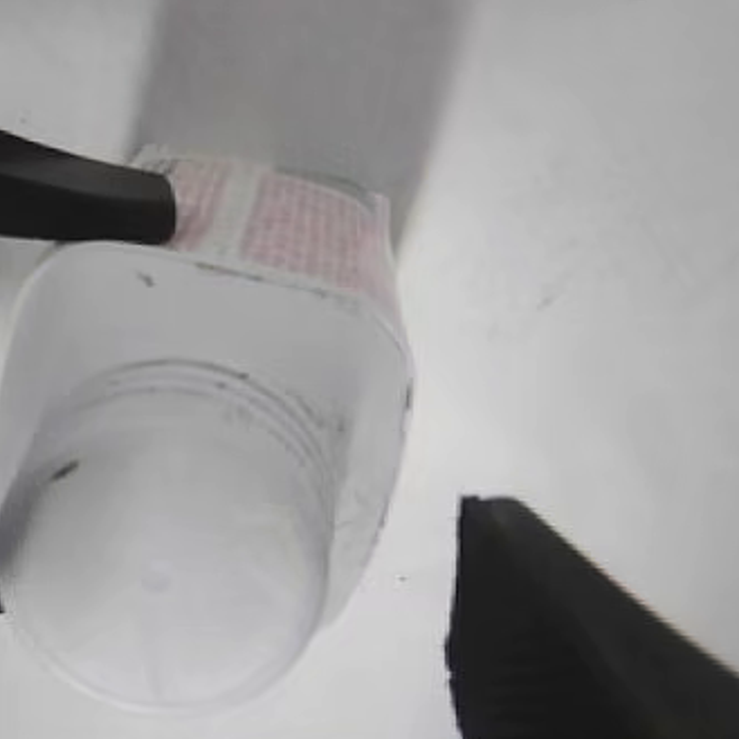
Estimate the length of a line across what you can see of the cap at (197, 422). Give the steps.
True size ≈ 5.8 cm
Edge pixels: (197, 254), (197, 708)
Size in pixels = 708 - 254 = 454 px
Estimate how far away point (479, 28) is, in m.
0.22
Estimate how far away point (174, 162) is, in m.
0.22
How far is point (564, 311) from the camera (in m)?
0.24
